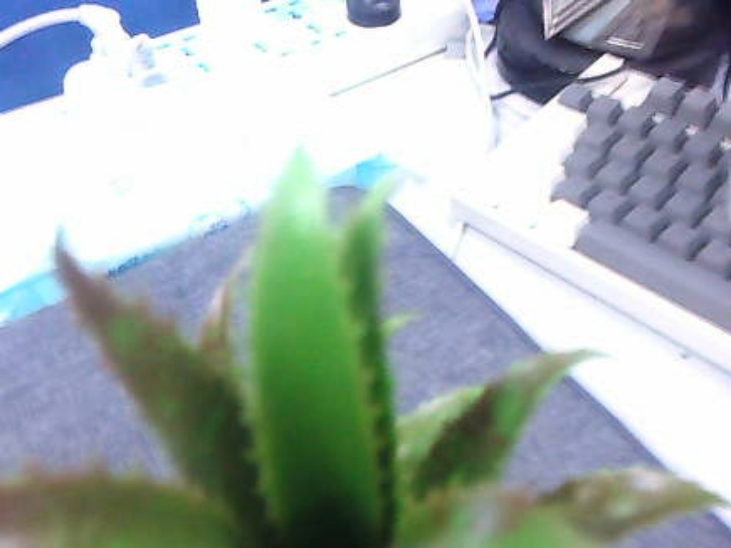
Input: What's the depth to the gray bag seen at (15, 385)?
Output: Looks like 317 mm.
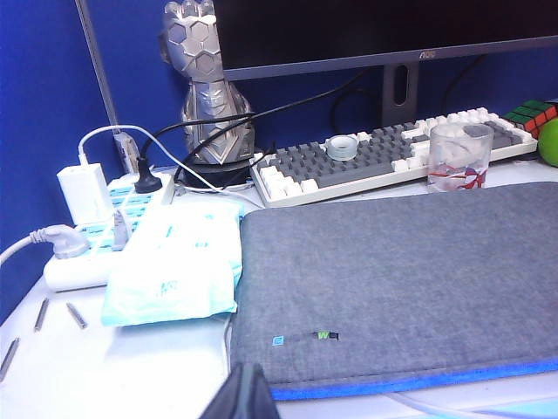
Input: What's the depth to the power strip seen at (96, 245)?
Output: Looks like 445 mm.
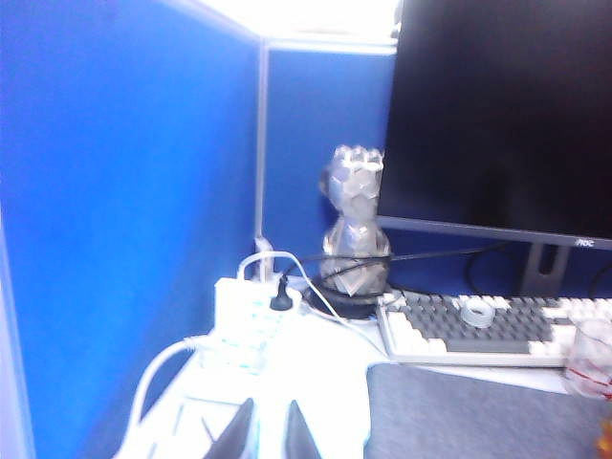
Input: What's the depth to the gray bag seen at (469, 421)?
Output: Looks like 474 mm.
